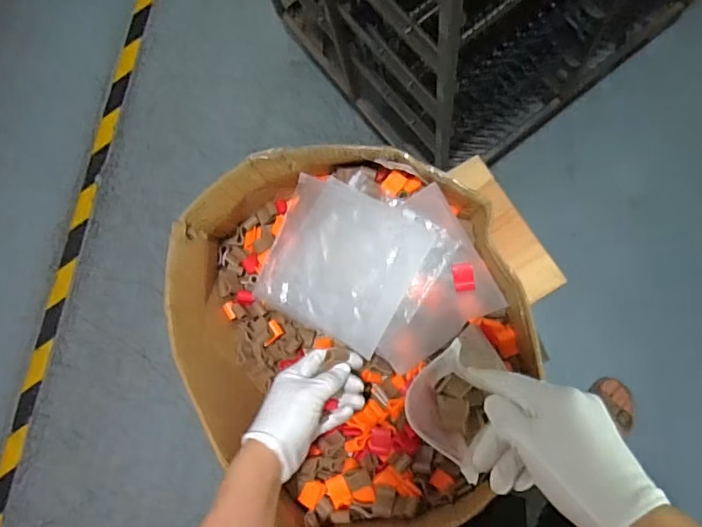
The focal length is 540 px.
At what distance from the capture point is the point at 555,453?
0.34 metres

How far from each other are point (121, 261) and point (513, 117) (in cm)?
104.2

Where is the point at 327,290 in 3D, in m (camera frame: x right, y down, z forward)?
(-0.025, 0.028, 0.576)

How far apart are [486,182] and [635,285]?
32.33 inches

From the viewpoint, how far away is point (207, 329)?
601mm

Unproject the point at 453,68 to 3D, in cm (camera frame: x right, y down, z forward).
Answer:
(13.2, -25.1, 69.8)

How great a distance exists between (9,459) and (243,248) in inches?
43.81

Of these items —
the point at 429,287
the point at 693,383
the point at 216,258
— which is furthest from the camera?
the point at 693,383

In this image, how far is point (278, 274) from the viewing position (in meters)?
0.60

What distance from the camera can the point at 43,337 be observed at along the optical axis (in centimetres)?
140.3

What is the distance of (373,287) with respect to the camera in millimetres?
555

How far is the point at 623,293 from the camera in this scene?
130.1 centimetres

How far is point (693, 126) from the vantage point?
1233 millimetres

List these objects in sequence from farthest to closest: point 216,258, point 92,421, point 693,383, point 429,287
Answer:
1. point 92,421
2. point 693,383
3. point 216,258
4. point 429,287

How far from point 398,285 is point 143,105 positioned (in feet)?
3.98

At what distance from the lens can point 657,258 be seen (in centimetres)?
127.4

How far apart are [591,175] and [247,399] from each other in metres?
1.05

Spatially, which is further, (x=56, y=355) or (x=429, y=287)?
(x=56, y=355)

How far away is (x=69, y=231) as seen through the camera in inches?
56.91

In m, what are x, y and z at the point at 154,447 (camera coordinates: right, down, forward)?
(-0.483, 0.452, 1.333)

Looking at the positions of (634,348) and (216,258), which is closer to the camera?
(216,258)

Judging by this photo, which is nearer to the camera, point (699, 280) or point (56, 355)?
point (699, 280)

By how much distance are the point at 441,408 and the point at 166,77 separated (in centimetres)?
133.0
